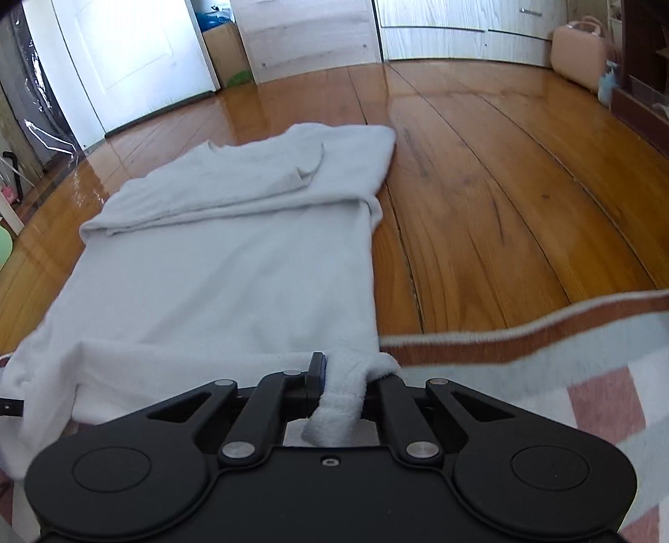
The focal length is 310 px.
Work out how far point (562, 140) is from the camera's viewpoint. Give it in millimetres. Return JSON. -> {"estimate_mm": 363}
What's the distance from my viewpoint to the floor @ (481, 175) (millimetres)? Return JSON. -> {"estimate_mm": 324}
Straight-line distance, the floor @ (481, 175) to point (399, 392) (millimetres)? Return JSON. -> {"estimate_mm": 335}
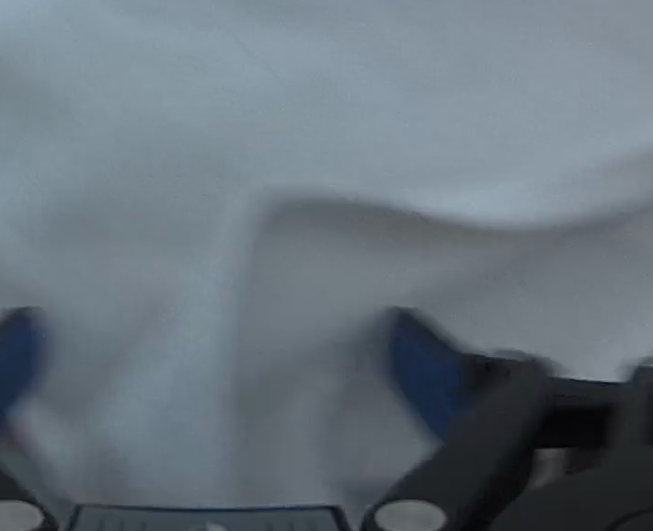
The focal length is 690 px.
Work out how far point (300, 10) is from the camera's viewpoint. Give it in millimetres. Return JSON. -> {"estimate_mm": 173}
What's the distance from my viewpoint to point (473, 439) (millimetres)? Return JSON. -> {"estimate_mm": 84}
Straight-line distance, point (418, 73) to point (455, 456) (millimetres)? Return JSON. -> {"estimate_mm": 123}
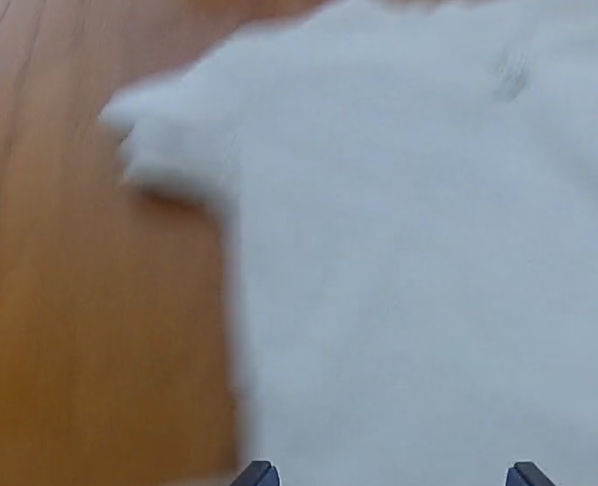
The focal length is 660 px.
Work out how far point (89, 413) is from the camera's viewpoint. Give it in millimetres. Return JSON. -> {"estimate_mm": 360}
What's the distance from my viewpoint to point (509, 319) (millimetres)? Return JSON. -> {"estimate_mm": 329}
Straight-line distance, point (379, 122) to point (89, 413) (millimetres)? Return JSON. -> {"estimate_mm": 278}
